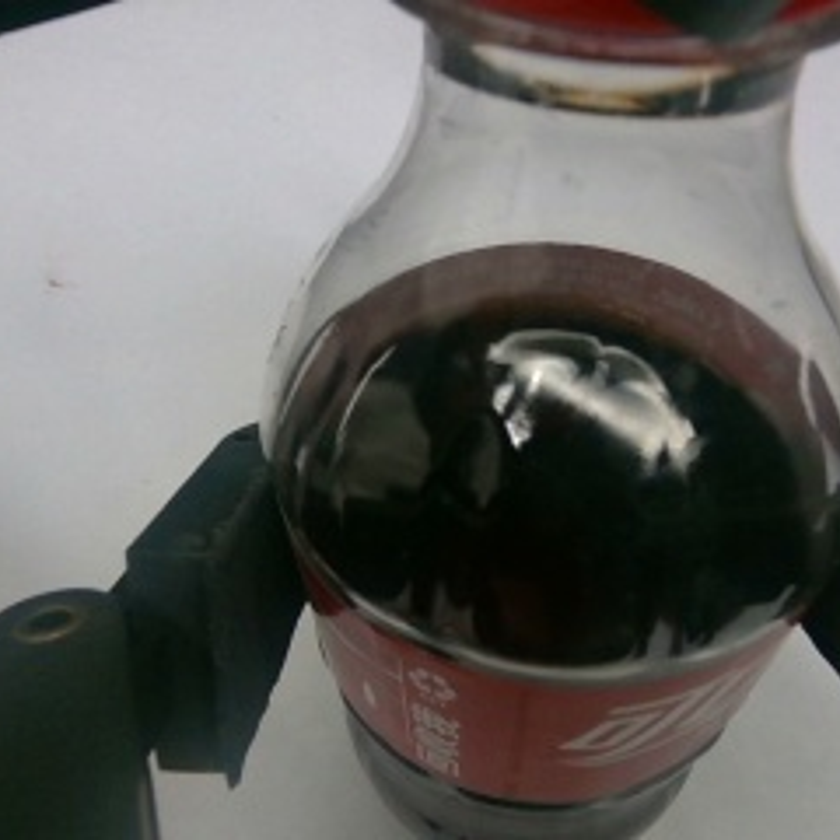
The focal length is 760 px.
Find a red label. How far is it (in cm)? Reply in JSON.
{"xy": [519, 740], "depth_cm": 8.0}
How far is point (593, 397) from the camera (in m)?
0.07
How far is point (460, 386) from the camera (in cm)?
7.0
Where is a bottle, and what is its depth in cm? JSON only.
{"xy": [568, 421], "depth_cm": 6.8}
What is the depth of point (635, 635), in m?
0.07
